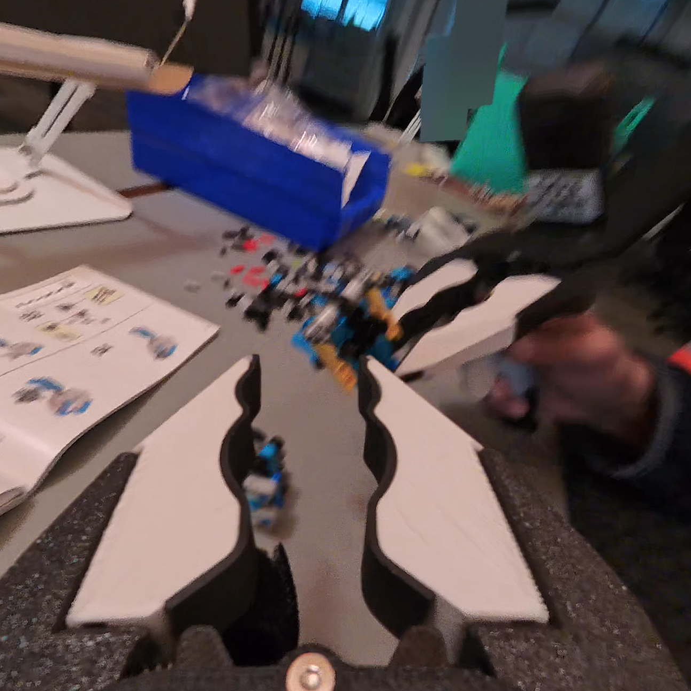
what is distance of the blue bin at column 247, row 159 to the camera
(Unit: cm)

50.4 centimeters

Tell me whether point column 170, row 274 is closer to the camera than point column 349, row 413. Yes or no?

no

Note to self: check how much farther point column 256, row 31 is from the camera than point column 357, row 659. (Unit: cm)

132.5 centimeters

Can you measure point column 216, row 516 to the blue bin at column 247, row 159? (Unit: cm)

49.8 centimeters

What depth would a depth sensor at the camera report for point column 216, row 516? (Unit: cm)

7.3 centimeters

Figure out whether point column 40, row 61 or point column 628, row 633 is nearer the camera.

point column 628, row 633

